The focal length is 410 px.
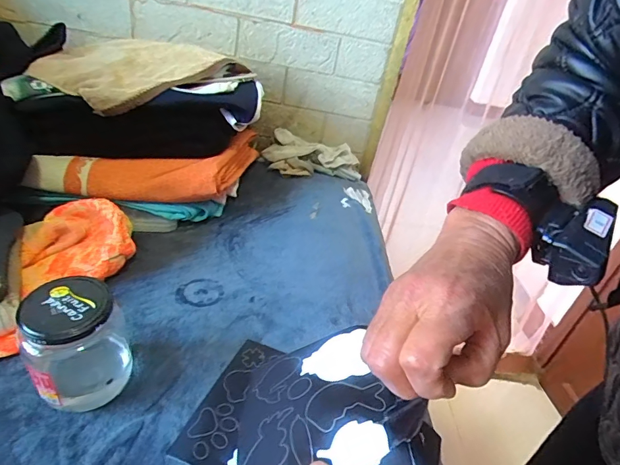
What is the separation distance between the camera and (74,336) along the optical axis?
332 millimetres

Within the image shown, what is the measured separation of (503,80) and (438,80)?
145 mm

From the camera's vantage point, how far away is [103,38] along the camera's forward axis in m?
0.921

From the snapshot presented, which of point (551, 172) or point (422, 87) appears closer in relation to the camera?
point (551, 172)

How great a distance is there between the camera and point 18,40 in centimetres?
77.8

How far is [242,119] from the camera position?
2.169 ft

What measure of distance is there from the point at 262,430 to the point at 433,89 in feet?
3.089

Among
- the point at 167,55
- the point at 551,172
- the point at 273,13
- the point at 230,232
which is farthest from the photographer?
the point at 273,13

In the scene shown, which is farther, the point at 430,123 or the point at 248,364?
the point at 430,123

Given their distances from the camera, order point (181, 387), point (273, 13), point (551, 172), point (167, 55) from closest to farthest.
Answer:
1. point (551, 172)
2. point (181, 387)
3. point (167, 55)
4. point (273, 13)

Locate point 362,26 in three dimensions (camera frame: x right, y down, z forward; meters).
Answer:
(0.111, -0.430, 0.855)

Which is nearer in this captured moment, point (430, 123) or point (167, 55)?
point (167, 55)

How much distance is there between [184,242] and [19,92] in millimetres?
342

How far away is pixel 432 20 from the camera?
36.10 inches

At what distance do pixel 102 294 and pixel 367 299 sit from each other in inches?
13.27

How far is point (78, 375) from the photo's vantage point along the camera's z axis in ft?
1.269

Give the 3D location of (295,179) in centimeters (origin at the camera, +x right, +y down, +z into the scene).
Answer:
(-3.1, -11.0, 85.3)

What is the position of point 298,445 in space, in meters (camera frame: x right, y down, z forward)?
(-0.008, 0.140, 0.269)

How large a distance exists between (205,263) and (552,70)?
47.7 centimetres

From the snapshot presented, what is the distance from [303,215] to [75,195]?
36.9 centimetres

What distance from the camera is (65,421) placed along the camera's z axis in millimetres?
382

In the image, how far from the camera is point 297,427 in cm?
28.1

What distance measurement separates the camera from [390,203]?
117.8 centimetres
